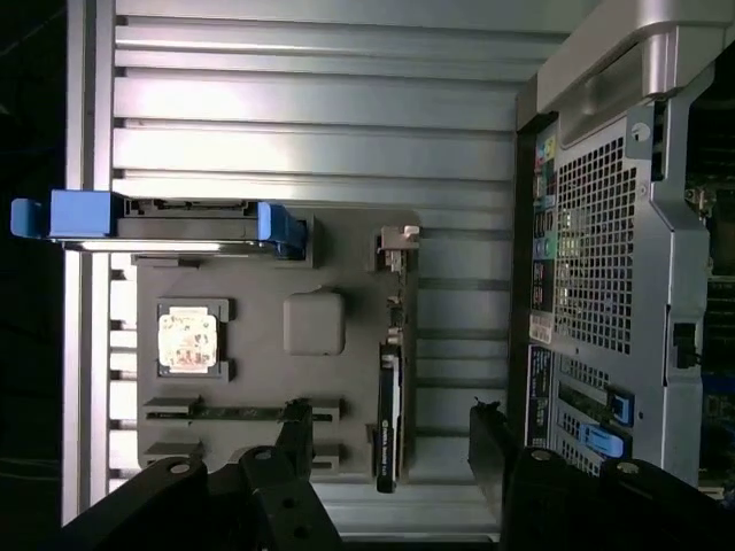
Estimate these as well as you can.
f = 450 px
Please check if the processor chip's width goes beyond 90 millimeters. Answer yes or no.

no

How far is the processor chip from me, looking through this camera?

334 millimeters

